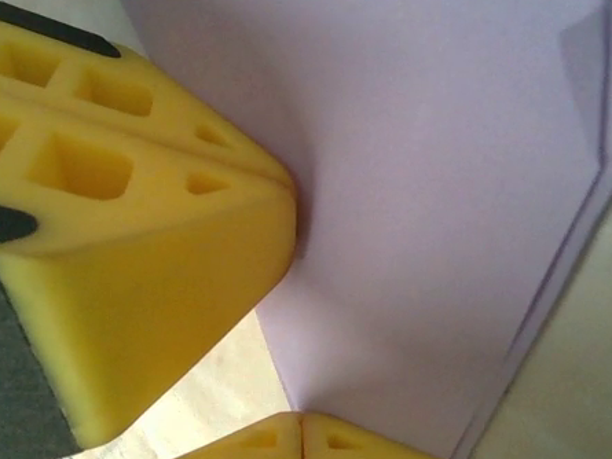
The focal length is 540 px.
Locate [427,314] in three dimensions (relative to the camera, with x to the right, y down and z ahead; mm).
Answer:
(16, 11, 71)

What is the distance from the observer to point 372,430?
8.3 cm

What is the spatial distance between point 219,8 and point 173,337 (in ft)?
0.17

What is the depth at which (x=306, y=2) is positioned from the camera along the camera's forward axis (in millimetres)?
72

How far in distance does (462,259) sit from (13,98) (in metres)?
0.06

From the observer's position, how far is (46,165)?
0.199ft

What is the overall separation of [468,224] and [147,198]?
0.04 m

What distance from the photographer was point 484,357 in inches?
2.61

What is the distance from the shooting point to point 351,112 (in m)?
0.07

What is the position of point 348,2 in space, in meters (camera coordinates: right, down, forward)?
(0.005, -0.028, 0.068)

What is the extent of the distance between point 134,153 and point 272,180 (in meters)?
0.02

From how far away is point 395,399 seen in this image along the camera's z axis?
0.257ft

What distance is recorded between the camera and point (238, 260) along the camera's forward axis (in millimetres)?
71

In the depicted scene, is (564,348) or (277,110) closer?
(564,348)

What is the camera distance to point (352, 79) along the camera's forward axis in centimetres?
7.0

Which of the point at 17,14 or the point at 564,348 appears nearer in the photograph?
the point at 564,348

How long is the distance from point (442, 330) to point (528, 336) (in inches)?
0.44

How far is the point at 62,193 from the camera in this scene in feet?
0.18

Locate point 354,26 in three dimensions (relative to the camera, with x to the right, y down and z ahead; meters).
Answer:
(0.006, -0.025, 0.068)
